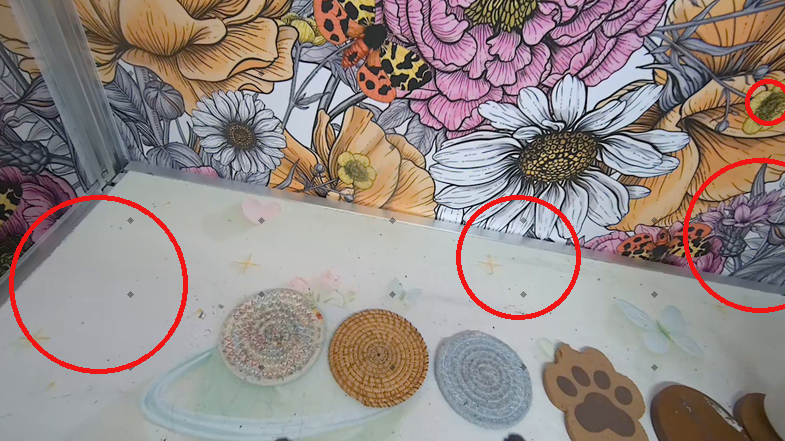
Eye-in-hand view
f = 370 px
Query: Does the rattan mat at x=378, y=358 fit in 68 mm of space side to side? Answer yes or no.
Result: No
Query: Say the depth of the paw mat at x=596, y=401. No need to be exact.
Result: Approx. 408 mm
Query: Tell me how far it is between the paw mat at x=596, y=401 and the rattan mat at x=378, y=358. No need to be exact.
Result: Approx. 249 mm
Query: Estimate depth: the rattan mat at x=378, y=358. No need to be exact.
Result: Approx. 392 mm
